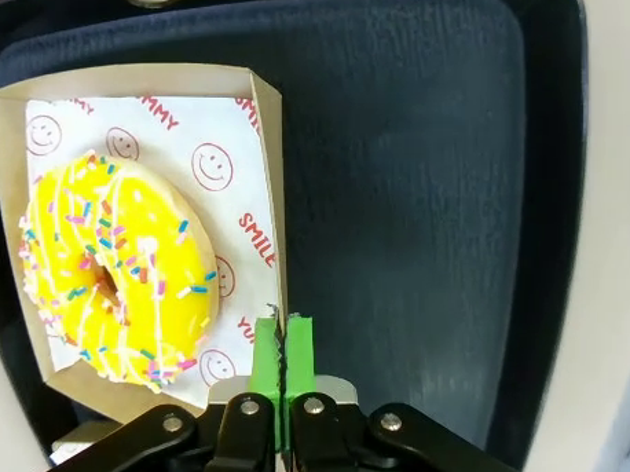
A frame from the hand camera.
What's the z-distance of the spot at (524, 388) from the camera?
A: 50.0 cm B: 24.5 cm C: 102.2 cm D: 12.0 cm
B: 24.5 cm
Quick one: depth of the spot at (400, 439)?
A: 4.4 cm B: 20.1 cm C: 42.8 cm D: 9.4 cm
D: 9.4 cm
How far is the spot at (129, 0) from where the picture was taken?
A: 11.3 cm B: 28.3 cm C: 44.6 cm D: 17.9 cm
D: 17.9 cm
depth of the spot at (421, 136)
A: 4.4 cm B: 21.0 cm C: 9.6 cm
B: 21.0 cm
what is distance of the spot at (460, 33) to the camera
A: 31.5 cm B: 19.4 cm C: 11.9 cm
B: 19.4 cm
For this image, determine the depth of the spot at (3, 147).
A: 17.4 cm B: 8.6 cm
A: 17.4 cm
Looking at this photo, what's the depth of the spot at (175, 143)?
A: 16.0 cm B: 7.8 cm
A: 16.0 cm
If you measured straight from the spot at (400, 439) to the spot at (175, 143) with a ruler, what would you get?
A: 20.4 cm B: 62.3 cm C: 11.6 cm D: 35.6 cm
C: 11.6 cm
